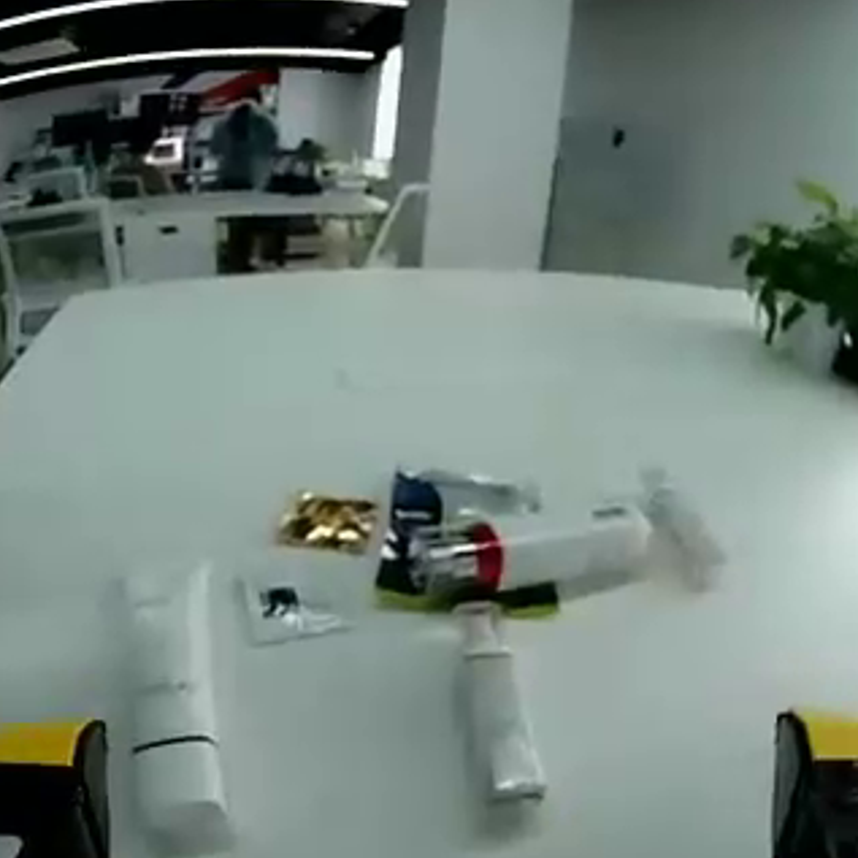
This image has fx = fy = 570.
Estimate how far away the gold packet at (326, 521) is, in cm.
42.4
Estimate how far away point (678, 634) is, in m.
0.338
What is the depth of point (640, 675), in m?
0.308
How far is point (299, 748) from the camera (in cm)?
25.2
